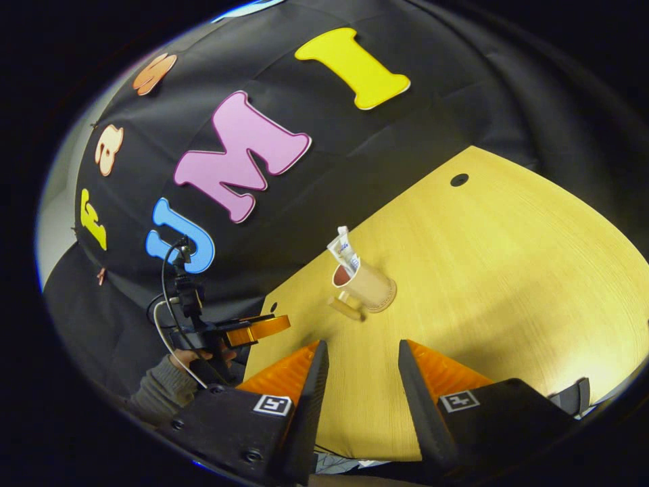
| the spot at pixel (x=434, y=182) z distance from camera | 53 cm |
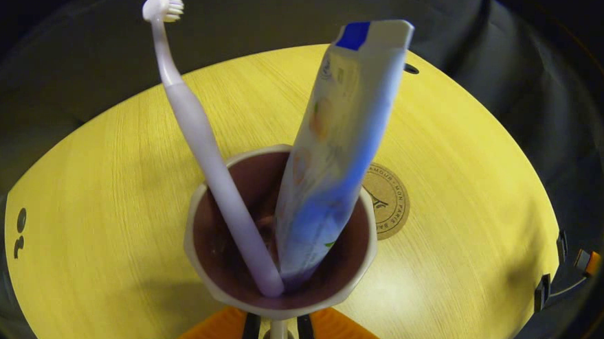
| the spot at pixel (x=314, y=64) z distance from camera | 33 cm |
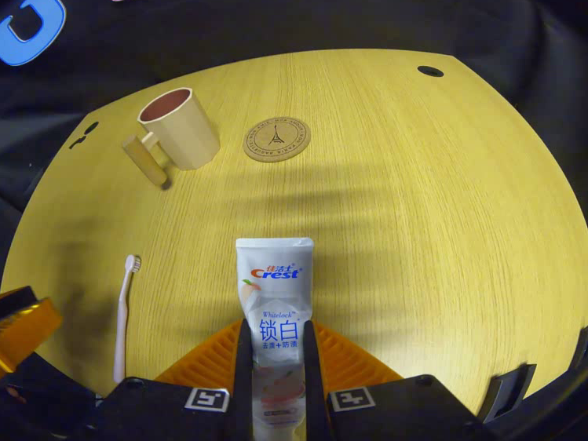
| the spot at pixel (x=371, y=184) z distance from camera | 24 cm |
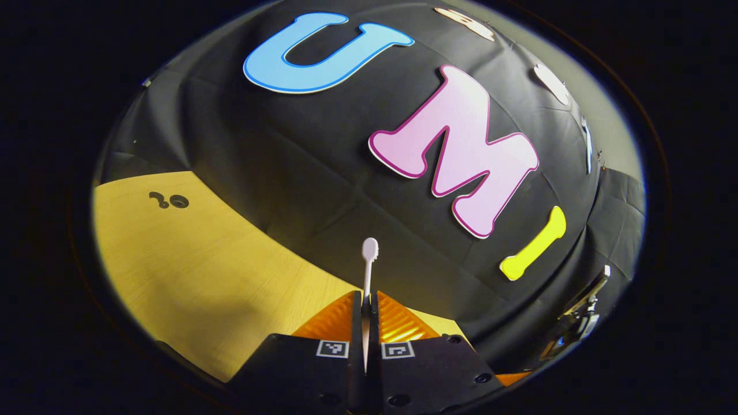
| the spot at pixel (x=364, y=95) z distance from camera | 27 cm |
